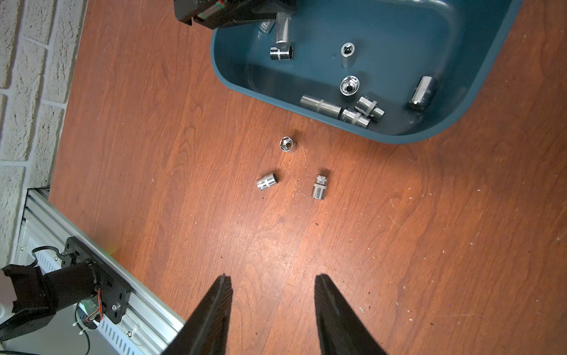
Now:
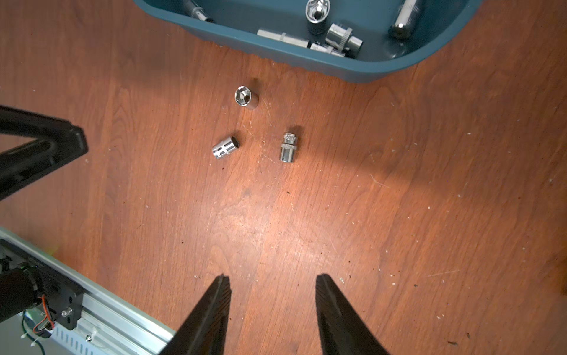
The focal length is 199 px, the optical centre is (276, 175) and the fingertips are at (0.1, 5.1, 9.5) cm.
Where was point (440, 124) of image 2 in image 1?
[452, 180]
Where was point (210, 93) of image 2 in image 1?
[258, 137]
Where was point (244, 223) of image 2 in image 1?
[276, 247]
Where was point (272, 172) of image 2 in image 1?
[304, 205]
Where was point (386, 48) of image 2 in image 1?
[404, 116]
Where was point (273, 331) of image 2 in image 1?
[295, 351]
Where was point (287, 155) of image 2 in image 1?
[319, 193]
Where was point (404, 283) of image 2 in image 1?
[420, 320]
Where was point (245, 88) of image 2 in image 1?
[288, 138]
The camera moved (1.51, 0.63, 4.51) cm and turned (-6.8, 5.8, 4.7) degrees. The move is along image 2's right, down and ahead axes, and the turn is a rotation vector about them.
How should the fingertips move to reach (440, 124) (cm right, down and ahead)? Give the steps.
Same point in image 1: (452, 180)
Lens distortion: small
Without the rotation = (452, 180) rotated by (6.8, -5.8, -4.7) degrees = (419, 144)
Shift in x = 419 - 440 = -21 px
Pixels from centre = 419 - 276 = 143 px
Depth = (focal length * move right - pixels from centre * move ahead) / shift = (199 * 1.51 - 143 * 4.51) / (-21) = (300.49 - 644.93) / (-21) = -344.44 / (-21) = 16.4 cm
Right of the camera ~ 13.6 cm
Down from the camera ~ -3.9 cm
From the fingertips = (right, down, depth) - fingertips = (13.6, -3.9, 16.4) - (0.1, 5.1, 9.5) = (13.5, -9.0, 6.9) cm
If I closed now, would that point be between the fingertips? no
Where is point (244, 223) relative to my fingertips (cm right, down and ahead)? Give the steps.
Same point in image 1: (276, 247)
Lens distortion: small
Without the rotation = (276, 247) rotated by (6.8, -5.8, -4.7) degrees = (261, 222)
Shift in x = 261 - 244 = 17 px
Pixels from centre = 261 - 276 = -15 px
Depth = (focal length * move right - pixels from centre * move ahead) / shift = (199 * 1.51 - (-15) * 4.51) / 17 = (300.49 - (-67.65)) / 17 = 368.14 / 17 = 21.7 cm
Right of the camera ~ -3.4 cm
Down from the camera ~ 4.9 cm
From the fingertips = (right, down, depth) - fingertips = (-3.4, 4.9, 21.7) - (0.1, 5.1, 9.5) = (-3.5, -0.2, 12.2) cm
If I closed now, would that point be between the fingertips? no
